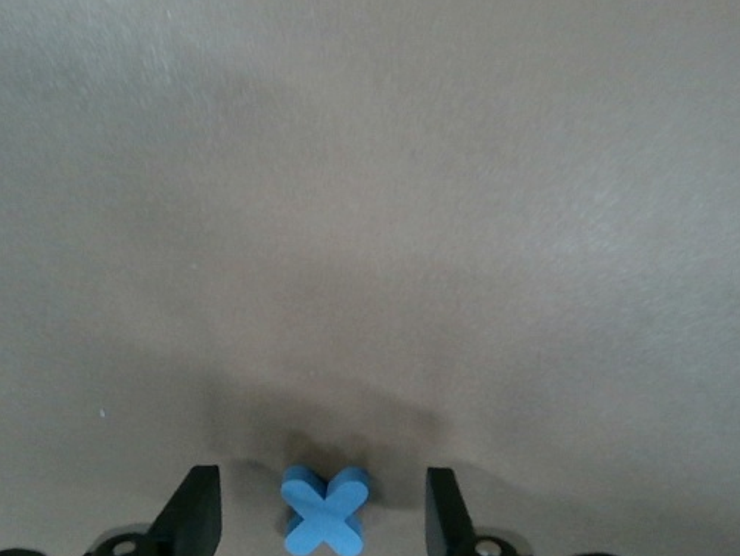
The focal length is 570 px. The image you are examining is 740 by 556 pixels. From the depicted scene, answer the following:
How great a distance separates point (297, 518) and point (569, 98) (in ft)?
0.45

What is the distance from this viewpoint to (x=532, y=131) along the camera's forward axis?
0.486 feet

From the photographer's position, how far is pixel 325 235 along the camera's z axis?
15.2 cm

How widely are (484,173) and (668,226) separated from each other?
0.168 ft

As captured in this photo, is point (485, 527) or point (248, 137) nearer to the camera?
point (248, 137)

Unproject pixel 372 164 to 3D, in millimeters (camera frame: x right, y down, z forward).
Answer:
(0, -29, 149)

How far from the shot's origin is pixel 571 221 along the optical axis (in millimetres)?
152

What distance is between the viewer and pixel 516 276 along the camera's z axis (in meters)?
0.15

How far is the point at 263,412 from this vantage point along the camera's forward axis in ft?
0.53

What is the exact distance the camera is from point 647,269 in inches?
6.10

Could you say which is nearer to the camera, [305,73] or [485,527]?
[305,73]

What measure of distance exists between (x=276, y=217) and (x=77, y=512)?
108mm

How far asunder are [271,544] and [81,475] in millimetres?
60

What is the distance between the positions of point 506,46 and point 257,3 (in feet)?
0.20

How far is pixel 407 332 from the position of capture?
0.16 meters

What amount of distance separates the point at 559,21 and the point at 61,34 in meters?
0.12

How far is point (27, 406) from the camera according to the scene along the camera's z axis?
159 millimetres

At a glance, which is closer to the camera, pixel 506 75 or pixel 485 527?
pixel 506 75

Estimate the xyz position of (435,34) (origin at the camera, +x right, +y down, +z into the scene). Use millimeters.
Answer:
(16, -60, 144)

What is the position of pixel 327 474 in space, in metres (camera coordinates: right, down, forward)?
(-0.012, 0.057, 0.164)

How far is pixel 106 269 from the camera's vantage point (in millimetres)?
152
